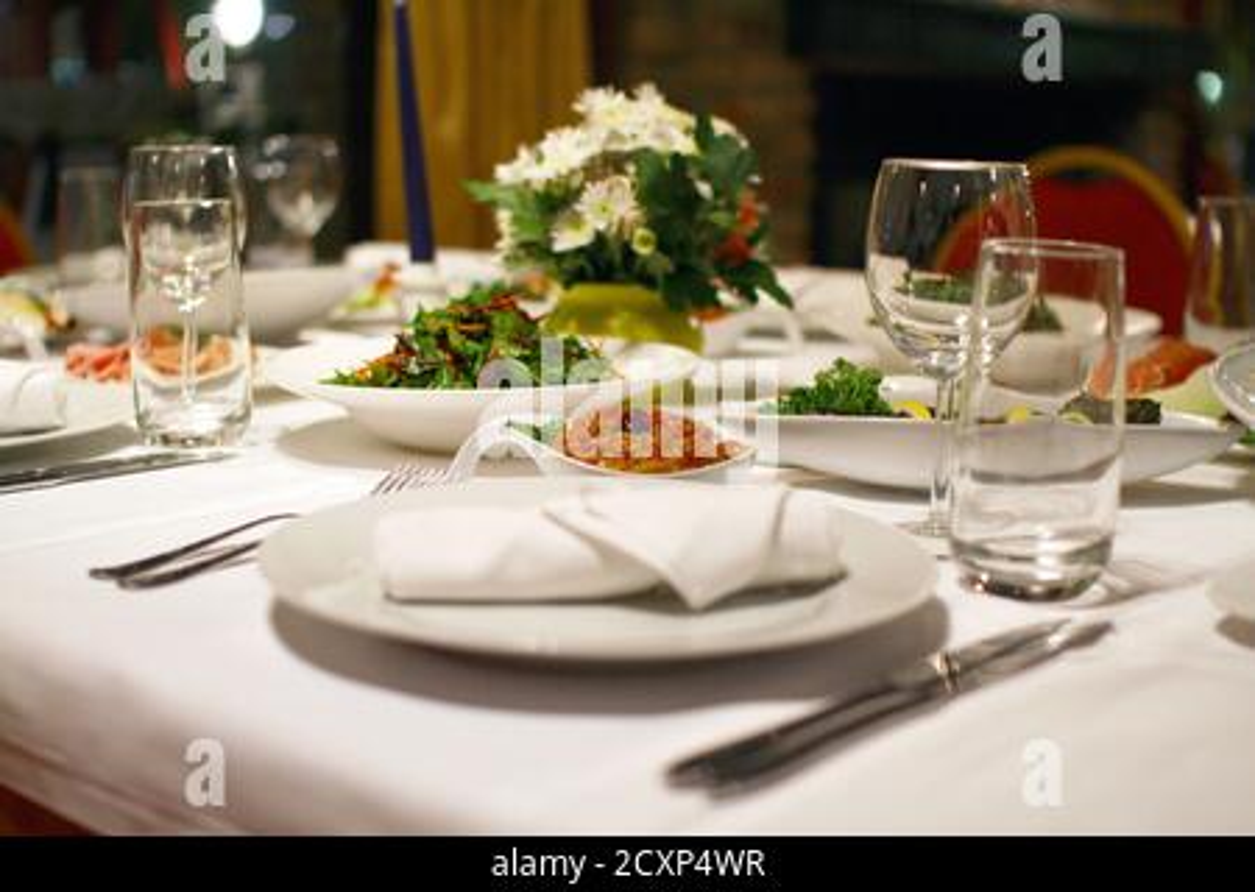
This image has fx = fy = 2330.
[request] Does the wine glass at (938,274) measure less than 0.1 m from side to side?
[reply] Yes.
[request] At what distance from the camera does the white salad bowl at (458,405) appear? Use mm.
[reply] ~1263 mm.
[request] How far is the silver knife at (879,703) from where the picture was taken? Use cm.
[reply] ~87.2 cm.
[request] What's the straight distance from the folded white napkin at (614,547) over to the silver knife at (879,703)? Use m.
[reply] ~0.120 m.
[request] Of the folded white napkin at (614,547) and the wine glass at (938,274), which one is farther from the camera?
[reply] The wine glass.
